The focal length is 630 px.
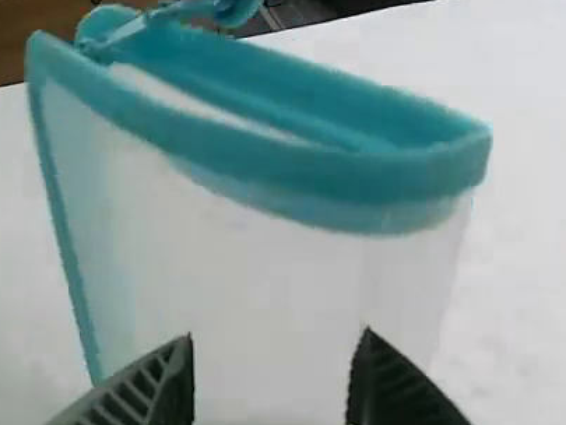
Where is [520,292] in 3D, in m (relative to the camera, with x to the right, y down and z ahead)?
(0.128, 0.044, 0.357)

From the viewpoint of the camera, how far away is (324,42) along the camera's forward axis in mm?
510

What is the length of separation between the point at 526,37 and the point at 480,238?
0.220 meters

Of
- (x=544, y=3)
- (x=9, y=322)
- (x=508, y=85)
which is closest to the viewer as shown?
(x=9, y=322)

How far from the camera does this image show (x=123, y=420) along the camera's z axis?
0.327 feet

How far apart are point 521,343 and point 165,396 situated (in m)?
0.269

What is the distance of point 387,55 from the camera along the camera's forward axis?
501mm

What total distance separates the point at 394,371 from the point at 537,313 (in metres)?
0.259

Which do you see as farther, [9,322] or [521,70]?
[521,70]

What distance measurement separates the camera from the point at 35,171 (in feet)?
1.331

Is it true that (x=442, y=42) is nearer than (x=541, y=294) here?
No

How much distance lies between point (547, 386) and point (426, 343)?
0.058m

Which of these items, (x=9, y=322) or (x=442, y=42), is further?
(x=442, y=42)

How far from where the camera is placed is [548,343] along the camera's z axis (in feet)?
1.104

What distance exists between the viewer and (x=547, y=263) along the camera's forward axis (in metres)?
0.371

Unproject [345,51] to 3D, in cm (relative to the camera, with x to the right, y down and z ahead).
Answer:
(4.9, -12.7, 50.4)

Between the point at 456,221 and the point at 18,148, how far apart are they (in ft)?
0.948

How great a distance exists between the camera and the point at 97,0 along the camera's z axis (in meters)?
1.175

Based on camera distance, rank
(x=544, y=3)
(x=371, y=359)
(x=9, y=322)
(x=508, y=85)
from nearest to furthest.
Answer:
(x=371, y=359) < (x=9, y=322) < (x=508, y=85) < (x=544, y=3)

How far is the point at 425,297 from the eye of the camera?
0.352m

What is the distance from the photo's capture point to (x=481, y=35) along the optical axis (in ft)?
1.708

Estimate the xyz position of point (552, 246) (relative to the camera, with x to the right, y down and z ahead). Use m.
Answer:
(0.154, 0.020, 0.379)

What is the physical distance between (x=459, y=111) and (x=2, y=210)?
1.031 ft
